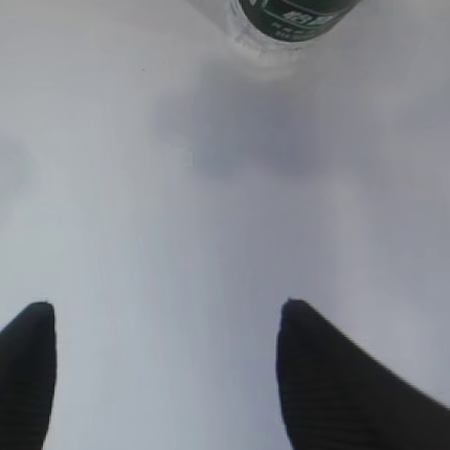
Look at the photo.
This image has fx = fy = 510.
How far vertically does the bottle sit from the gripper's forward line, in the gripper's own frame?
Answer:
In the gripper frame, the vertical correction needed to align with the bottle is 71 mm up.
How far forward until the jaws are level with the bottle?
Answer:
The gripper's remaining advance to be level with the bottle is 133 mm.
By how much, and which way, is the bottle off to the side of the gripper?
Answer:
The sideways correction needed to align the end effector with the bottle is 51 mm to the right.
